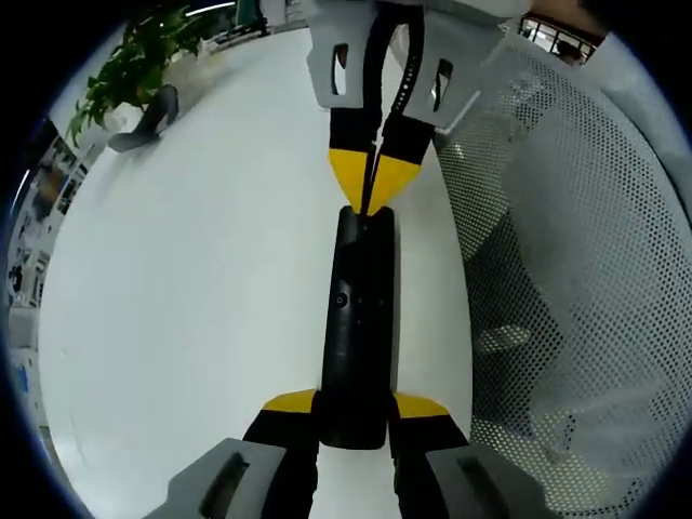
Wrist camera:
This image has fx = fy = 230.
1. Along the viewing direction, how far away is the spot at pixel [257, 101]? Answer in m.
about 0.243 meters
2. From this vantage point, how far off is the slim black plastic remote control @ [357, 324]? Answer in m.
about 0.119 meters
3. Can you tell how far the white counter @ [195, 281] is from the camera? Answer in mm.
about 151 millimeters
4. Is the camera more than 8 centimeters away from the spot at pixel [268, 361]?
yes
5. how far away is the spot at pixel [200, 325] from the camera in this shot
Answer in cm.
about 14.0 centimeters
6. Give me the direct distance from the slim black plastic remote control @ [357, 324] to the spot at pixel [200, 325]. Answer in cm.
about 12.0 centimeters
